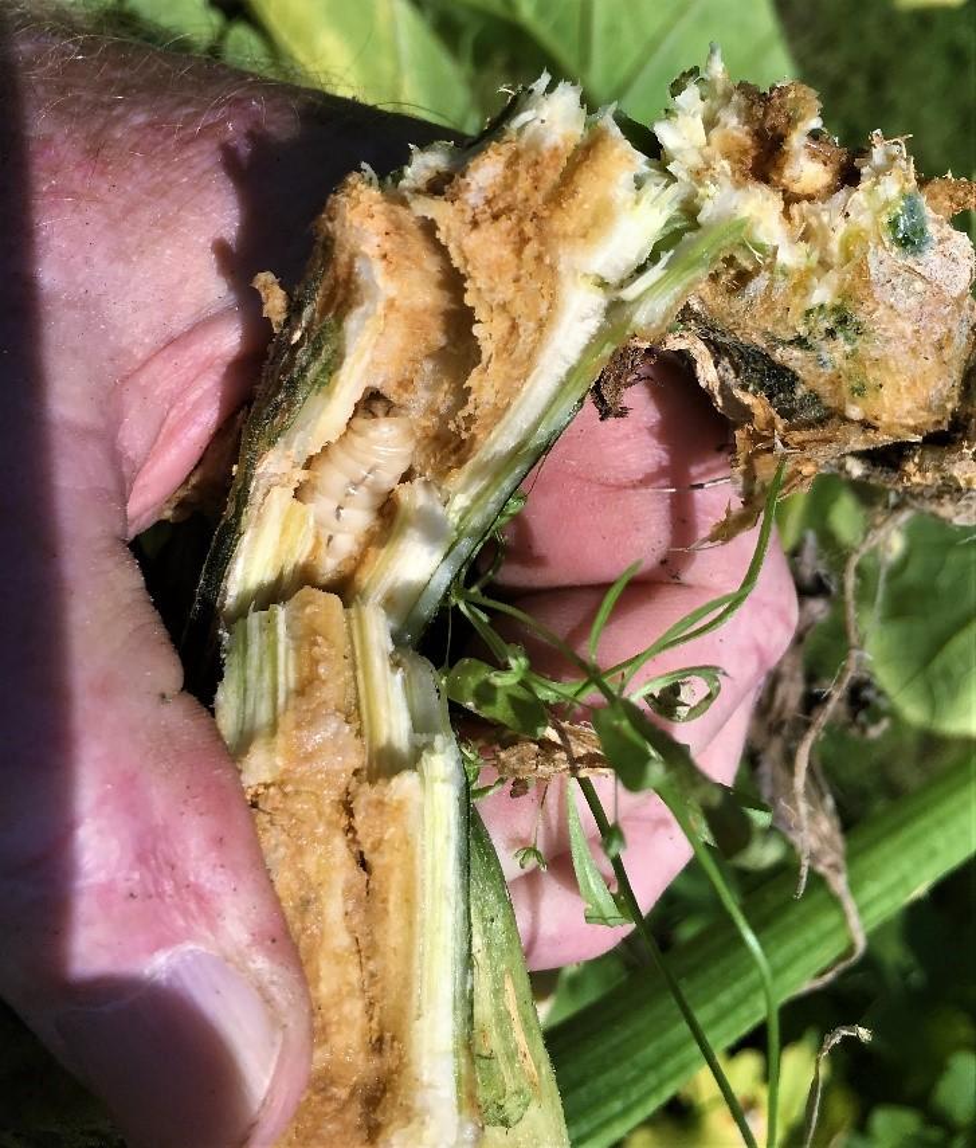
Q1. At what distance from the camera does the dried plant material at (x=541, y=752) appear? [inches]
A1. 6.4

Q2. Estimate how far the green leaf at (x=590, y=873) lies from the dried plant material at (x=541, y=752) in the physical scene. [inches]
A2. 0.5

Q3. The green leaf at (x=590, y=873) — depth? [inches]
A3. 6.2

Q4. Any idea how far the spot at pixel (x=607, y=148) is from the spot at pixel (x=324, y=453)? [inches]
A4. 1.5

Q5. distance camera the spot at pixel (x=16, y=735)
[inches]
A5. 5.3

